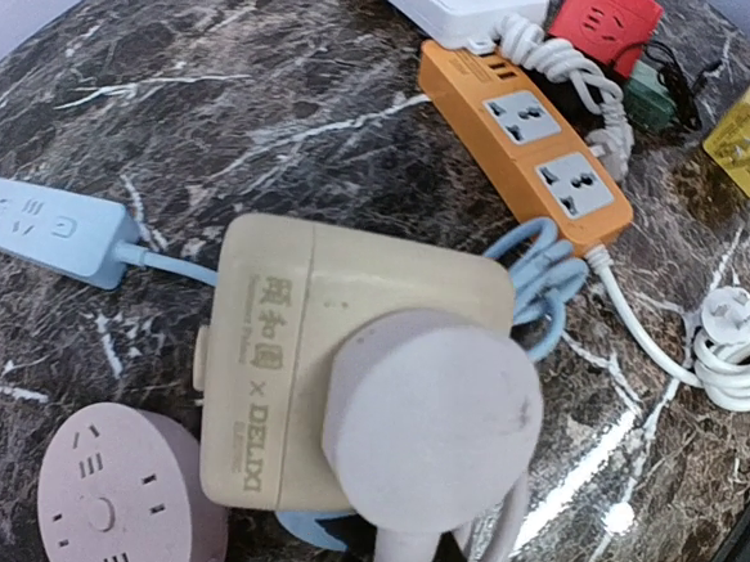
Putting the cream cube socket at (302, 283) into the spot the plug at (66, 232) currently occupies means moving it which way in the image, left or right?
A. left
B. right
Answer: A.
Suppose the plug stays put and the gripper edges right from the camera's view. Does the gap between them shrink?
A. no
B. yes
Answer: A.
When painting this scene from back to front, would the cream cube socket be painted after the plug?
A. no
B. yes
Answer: B.
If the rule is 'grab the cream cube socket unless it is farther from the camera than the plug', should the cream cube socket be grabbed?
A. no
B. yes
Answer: B.
